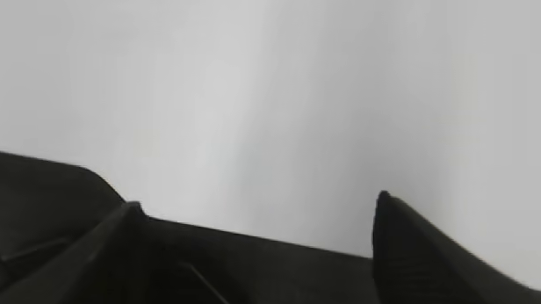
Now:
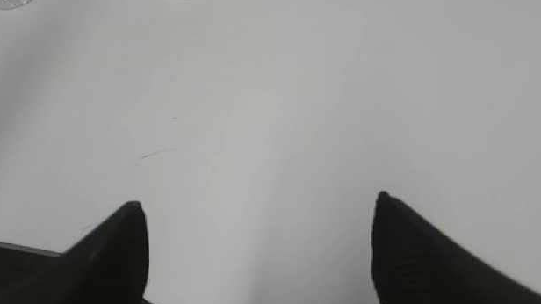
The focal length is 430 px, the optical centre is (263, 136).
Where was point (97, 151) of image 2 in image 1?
[66, 39]
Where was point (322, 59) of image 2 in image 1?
out of view
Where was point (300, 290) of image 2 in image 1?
[307, 205]
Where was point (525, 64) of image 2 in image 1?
out of view
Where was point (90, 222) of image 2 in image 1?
[70, 127]
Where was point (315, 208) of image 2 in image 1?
[327, 113]
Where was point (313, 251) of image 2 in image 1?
[323, 163]
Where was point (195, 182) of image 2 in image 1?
[187, 80]
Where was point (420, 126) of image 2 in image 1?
[461, 8]
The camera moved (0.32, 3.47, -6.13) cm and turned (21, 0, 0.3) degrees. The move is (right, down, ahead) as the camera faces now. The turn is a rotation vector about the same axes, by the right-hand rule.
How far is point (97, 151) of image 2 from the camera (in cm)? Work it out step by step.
In image 1: (66, 39)
Lens distortion: small
Without the rotation = (66, 39) rotated by (-21, 0, -0.3) degrees = (69, 200)
Shift in y = 200 − 151 = 49 px
Pixels from centre = 200 − 136 = 64 px
Depth = (focal length × move down − pixels from centre × move ahead) / shift = (430 × 3.47 − 64 × (-6.13)) / 49 = (1492.1 − (-392.32)) / 49 = 1884.42 / 49 = 38.5 cm
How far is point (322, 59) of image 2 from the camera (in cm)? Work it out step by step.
In image 1: out of view, so can't triangulate
Estimated depth ≈ 44.4 cm
